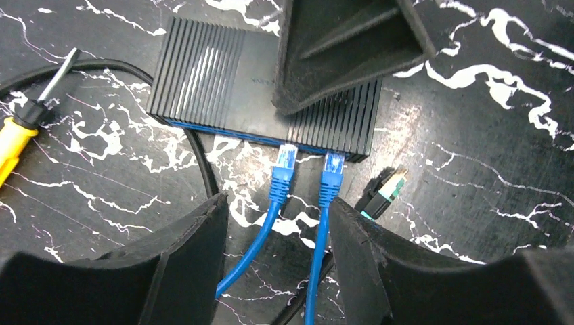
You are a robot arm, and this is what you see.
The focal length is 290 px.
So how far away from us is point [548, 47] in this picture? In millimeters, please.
200 mm
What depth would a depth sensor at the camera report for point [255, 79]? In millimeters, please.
184 mm
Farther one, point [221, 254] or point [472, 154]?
point [472, 154]
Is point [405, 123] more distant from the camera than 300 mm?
no
